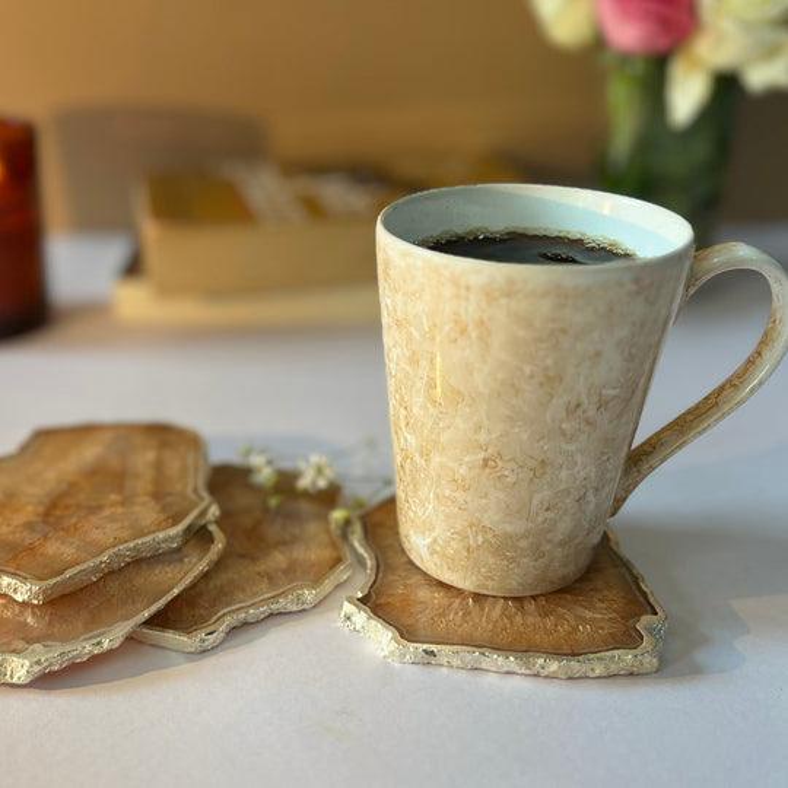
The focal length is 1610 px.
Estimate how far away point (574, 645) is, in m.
0.47
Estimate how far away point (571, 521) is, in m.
0.48
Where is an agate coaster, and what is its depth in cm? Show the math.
Pixel: (504, 625)
Opposite edges: (349, 599), (661, 636)
Size in the image = sqrt((661 - 349)^2 + (636 - 599)^2) = 314 px
Physical size ≈ 9.3 cm
Depth = focal length * physical size / size in the image = 1610 * 9.3 / 314 = 47.7 cm
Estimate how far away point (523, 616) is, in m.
0.48
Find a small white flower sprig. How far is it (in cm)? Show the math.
Pixel: (308, 482)
Opposite edges: (241, 456), (377, 498)
Size in the image = sqrt((377 - 241)^2 + (498 - 456)^2) = 142 px
Physical size ≈ 4.9 cm
Depth = focal length * physical size / size in the image = 1610 * 4.9 / 142 = 55.6 cm
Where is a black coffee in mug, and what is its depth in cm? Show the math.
Pixel: (527, 247)
Opposite edges: (420, 242), (634, 254)
Size in the image = sqrt((634 - 420)^2 + (254 - 242)^2) = 214 px
Physical size ≈ 6.5 cm
Depth = focal length * physical size / size in the image = 1610 * 6.5 / 214 = 48.9 cm
